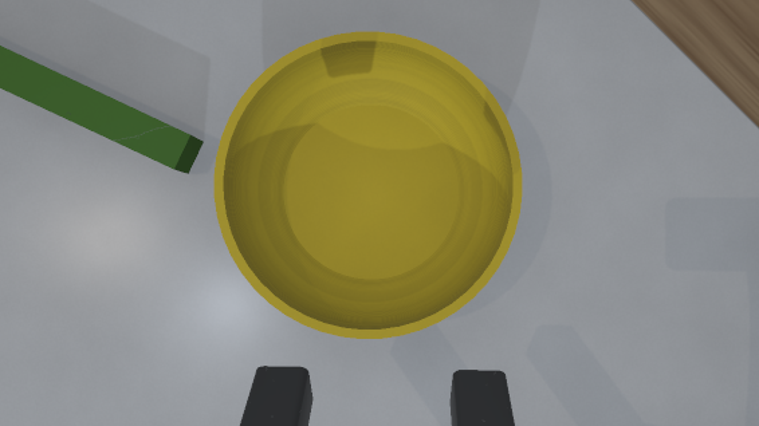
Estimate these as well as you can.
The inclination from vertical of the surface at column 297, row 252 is 48°.
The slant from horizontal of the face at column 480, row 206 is 52°.
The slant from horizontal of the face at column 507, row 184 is 80°.
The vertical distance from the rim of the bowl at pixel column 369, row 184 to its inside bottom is 24 mm.
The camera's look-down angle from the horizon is 87°.
